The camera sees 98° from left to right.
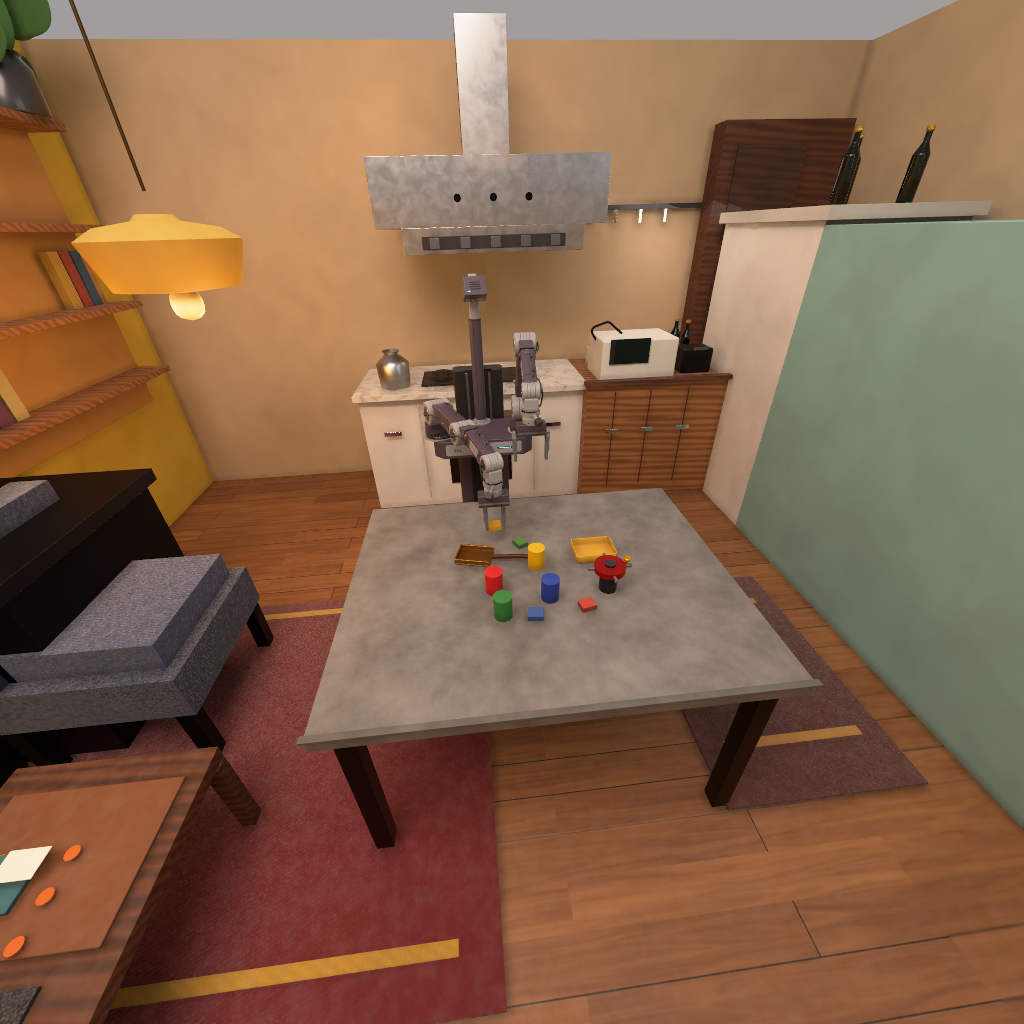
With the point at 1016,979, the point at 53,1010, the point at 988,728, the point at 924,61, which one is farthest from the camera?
the point at 924,61

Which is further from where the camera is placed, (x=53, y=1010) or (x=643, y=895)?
(x=643, y=895)

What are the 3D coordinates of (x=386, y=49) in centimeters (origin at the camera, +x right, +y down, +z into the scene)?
(-73.4, -270.5, 257.9)

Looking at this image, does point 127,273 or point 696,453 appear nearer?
point 127,273

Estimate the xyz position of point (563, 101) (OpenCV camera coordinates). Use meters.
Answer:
(0.325, -2.590, 2.782)

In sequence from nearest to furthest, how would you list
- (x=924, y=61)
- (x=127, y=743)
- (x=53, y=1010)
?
(x=53, y=1010) < (x=127, y=743) < (x=924, y=61)

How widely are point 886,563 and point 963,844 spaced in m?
1.025

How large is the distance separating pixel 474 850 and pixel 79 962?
99.8 centimetres

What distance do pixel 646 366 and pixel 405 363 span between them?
5.345ft

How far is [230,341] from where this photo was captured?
3.313 metres

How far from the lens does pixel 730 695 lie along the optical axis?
3.722 ft

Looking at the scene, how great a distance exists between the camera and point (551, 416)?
3.174m

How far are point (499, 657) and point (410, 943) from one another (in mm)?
907

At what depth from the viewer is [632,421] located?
124.08 inches

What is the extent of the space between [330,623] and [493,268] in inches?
105.28

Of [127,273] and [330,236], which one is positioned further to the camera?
[330,236]

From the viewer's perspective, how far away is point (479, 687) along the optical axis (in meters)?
1.178

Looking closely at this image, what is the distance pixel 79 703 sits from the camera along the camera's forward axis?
5.099ft

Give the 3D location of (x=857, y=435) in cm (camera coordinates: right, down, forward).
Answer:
(162.0, -35.9, 206.8)

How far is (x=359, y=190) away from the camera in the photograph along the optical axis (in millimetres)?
2913

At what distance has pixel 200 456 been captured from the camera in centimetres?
372.8

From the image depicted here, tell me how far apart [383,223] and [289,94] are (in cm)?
123.9

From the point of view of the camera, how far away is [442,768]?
5.693 feet
